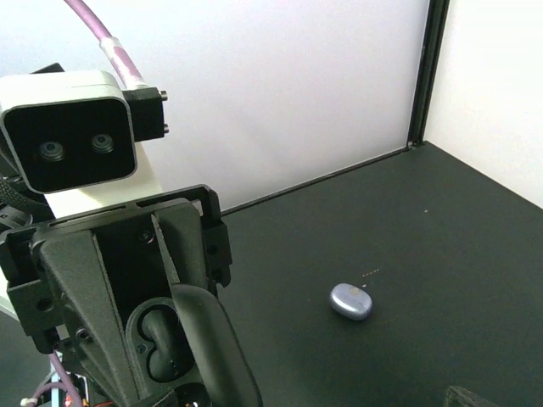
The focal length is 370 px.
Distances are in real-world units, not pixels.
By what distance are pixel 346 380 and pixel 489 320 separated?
225 mm

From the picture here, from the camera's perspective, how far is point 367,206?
710 mm

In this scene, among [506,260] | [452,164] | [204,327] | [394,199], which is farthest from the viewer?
[452,164]

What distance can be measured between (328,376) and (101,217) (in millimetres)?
380

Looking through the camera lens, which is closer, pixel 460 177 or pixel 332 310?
pixel 332 310

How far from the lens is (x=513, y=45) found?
0.64 metres

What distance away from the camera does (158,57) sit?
23.50 inches

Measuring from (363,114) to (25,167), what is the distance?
2.571ft

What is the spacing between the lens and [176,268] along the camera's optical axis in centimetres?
16.3

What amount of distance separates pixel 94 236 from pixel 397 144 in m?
0.90

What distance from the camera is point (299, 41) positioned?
0.68m

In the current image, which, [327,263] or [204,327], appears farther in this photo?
[327,263]

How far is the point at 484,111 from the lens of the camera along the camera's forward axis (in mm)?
737

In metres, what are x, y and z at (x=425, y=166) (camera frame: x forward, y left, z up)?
(0.805, -0.349, 0.084)

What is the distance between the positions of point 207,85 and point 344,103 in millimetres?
310

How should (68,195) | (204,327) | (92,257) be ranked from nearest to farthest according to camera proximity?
(204,327) → (92,257) → (68,195)

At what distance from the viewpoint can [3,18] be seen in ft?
1.63

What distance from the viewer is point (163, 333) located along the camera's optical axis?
13.8 centimetres

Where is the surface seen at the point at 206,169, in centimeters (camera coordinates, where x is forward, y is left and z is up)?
(74.5, 12.7, 6.8)

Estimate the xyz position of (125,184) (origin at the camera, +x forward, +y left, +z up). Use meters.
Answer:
(0.197, 0.075, 0.010)

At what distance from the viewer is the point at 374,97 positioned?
32.59 inches

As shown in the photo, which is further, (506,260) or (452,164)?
(452,164)

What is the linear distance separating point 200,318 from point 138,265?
7.0 cm
